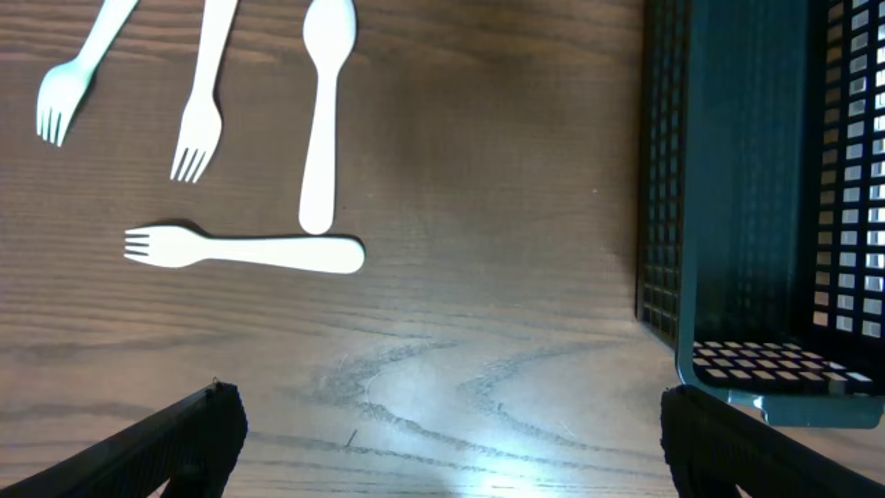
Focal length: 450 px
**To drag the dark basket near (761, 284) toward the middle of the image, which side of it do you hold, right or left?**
Left

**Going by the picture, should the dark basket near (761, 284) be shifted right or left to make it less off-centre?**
Left

